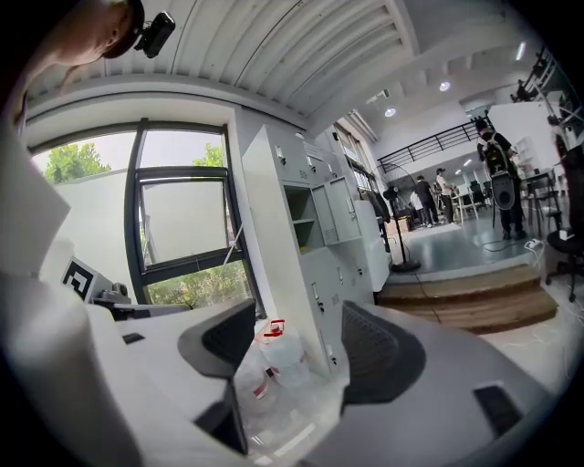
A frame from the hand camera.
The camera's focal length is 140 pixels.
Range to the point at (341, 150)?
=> 279.7 cm
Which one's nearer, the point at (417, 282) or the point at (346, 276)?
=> The point at (346, 276)
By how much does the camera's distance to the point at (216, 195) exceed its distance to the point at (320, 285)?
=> 43.5 cm
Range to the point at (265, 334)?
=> 75.9 cm
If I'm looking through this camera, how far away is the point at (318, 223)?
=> 96.0 cm
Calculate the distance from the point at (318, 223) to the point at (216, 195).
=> 104.0 cm
